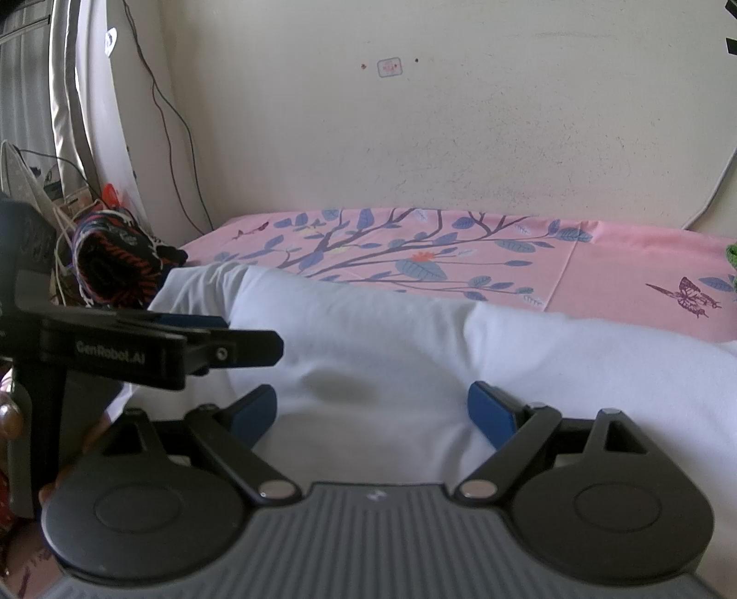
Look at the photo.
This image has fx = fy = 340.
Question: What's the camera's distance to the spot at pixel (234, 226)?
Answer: The spot at pixel (234, 226) sits 65.1 cm from the camera.

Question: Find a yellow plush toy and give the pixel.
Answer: The camera can't see the yellow plush toy from here.

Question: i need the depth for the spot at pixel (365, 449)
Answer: The distance between the lens and the spot at pixel (365, 449) is 15.2 cm.

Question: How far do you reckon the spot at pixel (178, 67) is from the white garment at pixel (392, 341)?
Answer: The estimated distance from the white garment at pixel (392, 341) to the spot at pixel (178, 67) is 83.1 cm.

